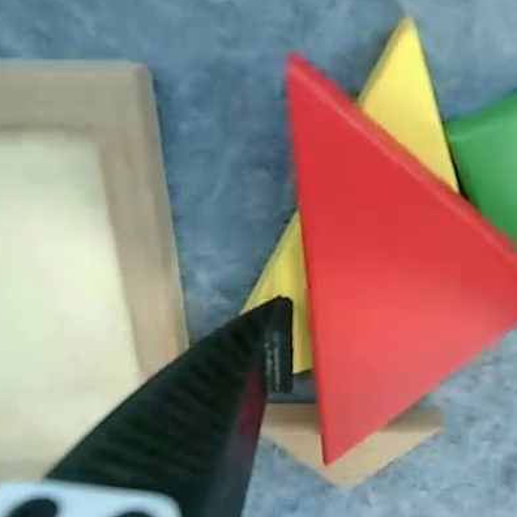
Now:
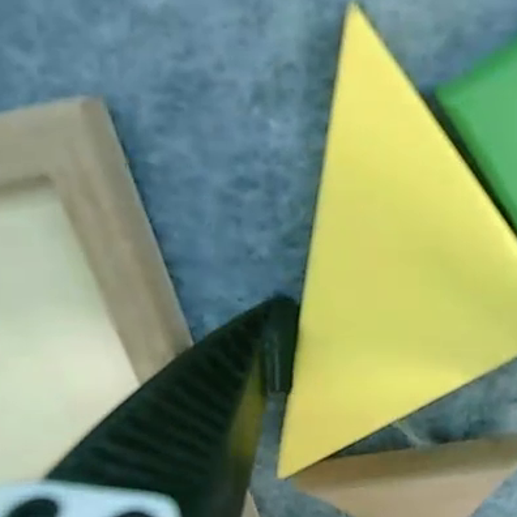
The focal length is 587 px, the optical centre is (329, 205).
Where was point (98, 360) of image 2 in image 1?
[91, 292]
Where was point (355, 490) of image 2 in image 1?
[297, 436]
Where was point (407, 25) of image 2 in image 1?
[431, 62]
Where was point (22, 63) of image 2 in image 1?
[81, 18]
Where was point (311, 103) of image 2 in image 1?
hidden
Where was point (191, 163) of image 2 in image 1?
[216, 138]
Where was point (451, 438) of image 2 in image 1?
hidden
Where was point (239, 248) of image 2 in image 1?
[241, 218]
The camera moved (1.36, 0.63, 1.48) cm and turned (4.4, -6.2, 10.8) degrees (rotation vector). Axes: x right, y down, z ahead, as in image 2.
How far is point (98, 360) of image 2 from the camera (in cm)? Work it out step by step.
Same point in image 1: (91, 292)
Lens distortion: small
Corrected for the turn = (91, 292) rotated by (-4.4, 6.2, -10.8) degrees = (182, 371)
Disparity in x = 182 − 98 = 84 px
Pixels from centre = 182 − 329 = -147 px
Depth = (focal length × move right − pixels from centre × move ahead) / disparity = (587 × 1.36 − (-147) × 1.48) / 84 = (798.32 − (-217.56)) / 84 = 1015.88 / 84 = 12.1 cm
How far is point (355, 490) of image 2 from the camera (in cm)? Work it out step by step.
Same point in image 1: (297, 436)
Lens distortion: small
Corrected for the turn = (297, 436) rotated by (-4.4, 6.2, -10.8) degrees = (410, 487)
Disparity in x = 410 − 355 = 55 px
Pixels from centre = 410 − 329 = 81 px
Depth = (focal length × move right − pixels from centre × move ahead) / disparity = (587 × 1.36 − 81 × 1.48) / 55 = (798.32 − 119.88) / 55 = 678.44 / 55 = 12.3 cm
